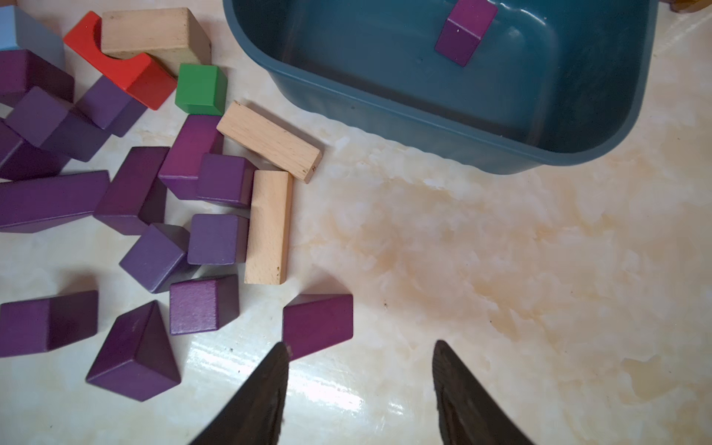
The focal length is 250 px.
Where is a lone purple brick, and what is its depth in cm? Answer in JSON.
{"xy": [317, 325], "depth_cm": 15.6}
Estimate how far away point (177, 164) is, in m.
0.173
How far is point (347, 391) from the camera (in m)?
0.177
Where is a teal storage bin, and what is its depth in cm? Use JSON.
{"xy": [385, 112], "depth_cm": 13.8}
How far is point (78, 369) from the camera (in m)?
0.173
